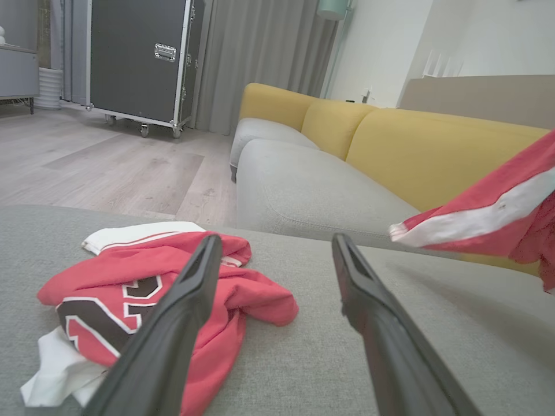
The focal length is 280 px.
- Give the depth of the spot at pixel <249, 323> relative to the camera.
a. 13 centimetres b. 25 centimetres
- b.
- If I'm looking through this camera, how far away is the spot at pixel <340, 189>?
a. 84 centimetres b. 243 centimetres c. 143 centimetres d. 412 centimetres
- a.
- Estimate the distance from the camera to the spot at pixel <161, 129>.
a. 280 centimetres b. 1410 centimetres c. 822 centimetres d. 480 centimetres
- a.
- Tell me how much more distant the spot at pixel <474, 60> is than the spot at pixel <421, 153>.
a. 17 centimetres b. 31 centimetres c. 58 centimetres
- c.
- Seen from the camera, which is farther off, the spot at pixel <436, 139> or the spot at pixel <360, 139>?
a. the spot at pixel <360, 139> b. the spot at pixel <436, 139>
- a.
